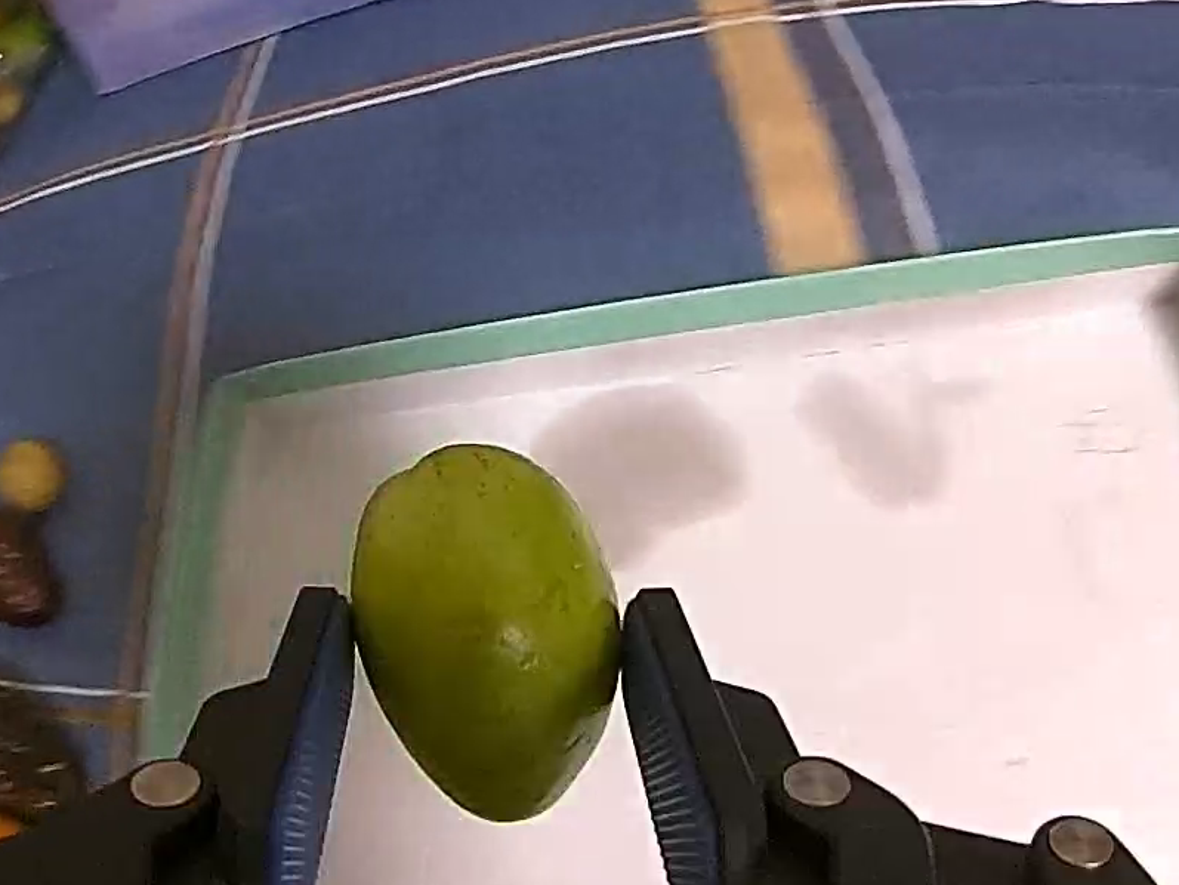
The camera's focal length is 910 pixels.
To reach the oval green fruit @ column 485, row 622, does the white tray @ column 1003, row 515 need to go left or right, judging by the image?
left

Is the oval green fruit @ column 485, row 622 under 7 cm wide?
yes

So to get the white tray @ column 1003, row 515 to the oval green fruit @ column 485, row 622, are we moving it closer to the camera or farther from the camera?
closer

